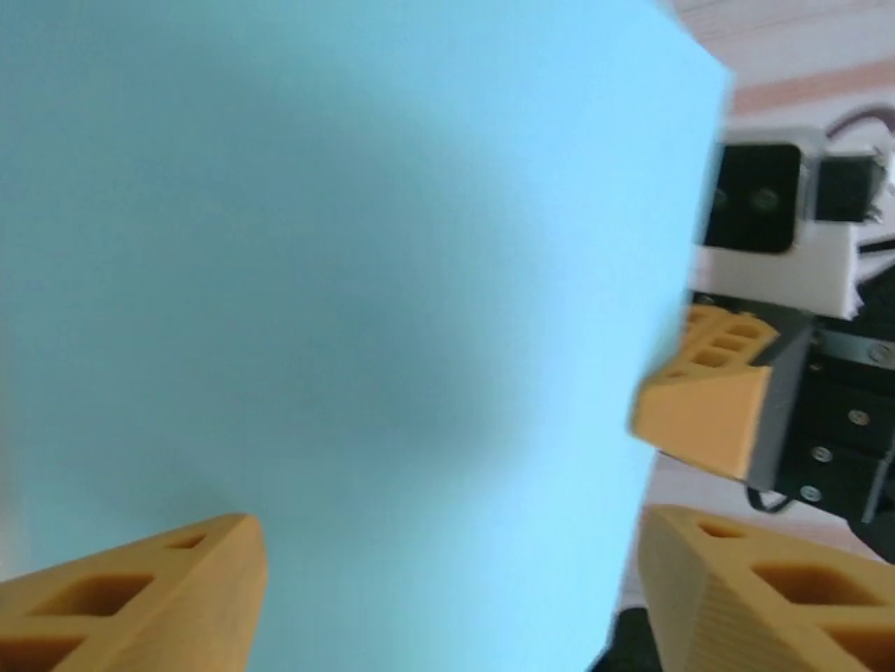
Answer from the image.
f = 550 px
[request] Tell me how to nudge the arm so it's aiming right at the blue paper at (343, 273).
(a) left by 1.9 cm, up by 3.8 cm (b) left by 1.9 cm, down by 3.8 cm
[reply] a
